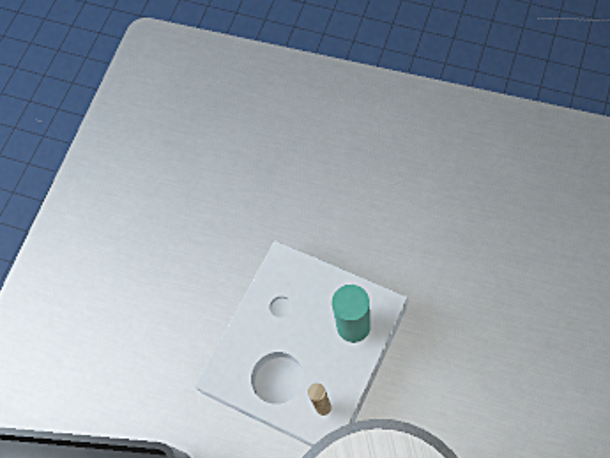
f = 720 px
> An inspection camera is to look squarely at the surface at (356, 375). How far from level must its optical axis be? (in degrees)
90
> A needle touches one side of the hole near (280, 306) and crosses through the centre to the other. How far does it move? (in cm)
1.1
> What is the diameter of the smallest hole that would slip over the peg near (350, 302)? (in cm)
1.7
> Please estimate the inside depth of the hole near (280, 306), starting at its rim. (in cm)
0.4
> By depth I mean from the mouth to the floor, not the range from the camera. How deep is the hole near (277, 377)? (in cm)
1.2
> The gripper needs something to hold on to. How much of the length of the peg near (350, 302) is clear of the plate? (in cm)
3.9
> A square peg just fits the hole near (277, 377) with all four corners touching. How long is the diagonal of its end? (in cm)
2.6
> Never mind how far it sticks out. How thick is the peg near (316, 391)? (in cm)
0.8
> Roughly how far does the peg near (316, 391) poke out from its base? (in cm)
3.9
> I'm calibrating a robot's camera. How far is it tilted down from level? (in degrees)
66
